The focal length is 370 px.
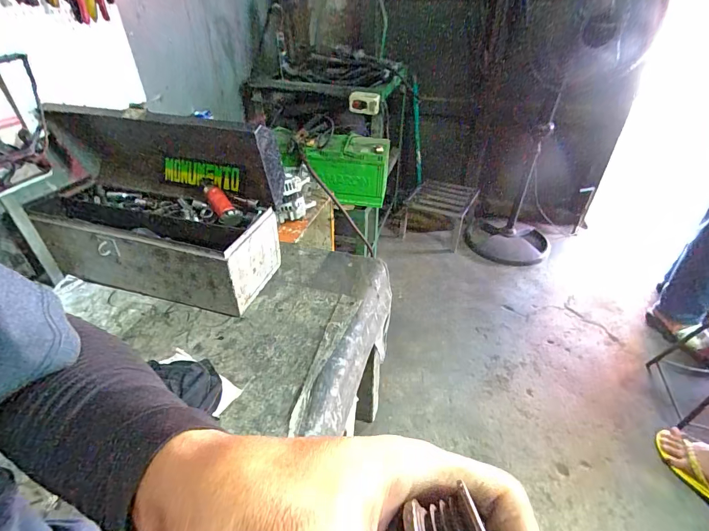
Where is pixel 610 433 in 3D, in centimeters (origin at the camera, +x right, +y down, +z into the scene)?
(80.1, 52.6, 114.5)

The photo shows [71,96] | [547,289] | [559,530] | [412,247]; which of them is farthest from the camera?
[412,247]

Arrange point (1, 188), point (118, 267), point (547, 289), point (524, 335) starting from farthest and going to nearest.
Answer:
point (547, 289) > point (524, 335) > point (118, 267) > point (1, 188)

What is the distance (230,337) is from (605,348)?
142.1cm

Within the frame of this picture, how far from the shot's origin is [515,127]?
69.47 inches

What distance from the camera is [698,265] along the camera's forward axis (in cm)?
143.4

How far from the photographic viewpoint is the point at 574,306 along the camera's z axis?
61.90 inches

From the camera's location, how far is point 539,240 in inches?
75.35

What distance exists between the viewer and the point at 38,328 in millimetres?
228

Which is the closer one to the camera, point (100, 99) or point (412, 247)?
point (100, 99)

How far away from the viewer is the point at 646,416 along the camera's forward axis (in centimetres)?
119.8

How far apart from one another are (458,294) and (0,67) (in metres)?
1.542

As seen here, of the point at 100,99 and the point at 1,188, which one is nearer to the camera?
the point at 1,188

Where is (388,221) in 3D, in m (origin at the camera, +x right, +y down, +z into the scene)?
(0.202, -0.259, 2.142)

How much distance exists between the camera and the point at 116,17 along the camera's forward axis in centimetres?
87.7

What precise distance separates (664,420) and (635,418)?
0.090 meters

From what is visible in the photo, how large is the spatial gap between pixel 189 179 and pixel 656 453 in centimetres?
150.3

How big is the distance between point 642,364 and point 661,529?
60.4 centimetres

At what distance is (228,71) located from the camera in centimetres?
137.3

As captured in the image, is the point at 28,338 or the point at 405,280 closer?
the point at 28,338

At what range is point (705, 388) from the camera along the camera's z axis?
122.5cm

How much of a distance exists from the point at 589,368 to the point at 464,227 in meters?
0.974

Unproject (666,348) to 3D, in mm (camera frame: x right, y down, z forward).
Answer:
(1156, 310, 1355)
